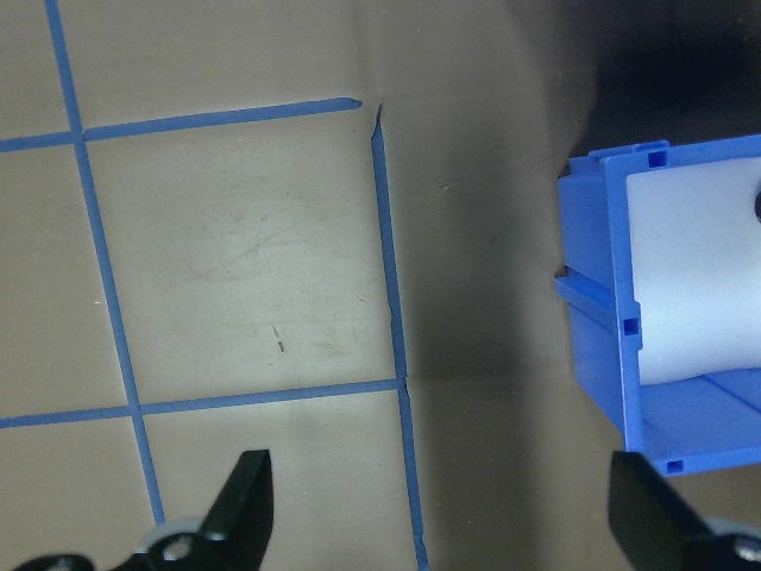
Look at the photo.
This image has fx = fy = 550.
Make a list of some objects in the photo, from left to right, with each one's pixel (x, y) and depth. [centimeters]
- white foam sheet: [696, 231]; 43.2 cm
- blue plastic bin: [704, 422]; 40.0 cm

